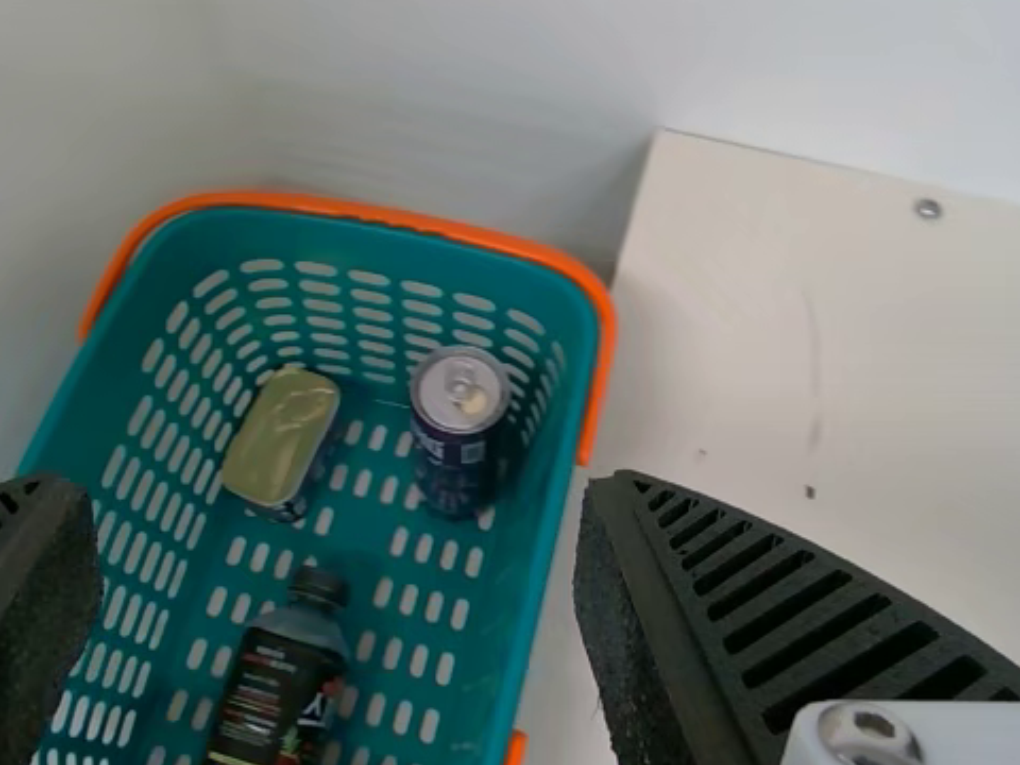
Input: Ignore everything else; how wide is the round can at (462, 387)?
Options: 0.03m | 0.05m
Output: 0.05m
Input: Kindly provide the distance between the round can at (462, 387) and the bottle at (273, 717).
Options: 0.22m | 0.13m
Output: 0.22m
Input: I'd like the distance from the camera to the bottle at (273, 717).
Options: 0.47m | 0.23m
Output: 0.47m
Input: Can you tell how far the round can at (462, 387) is from the camera?
Options: 0.96m | 0.46m
Output: 0.46m
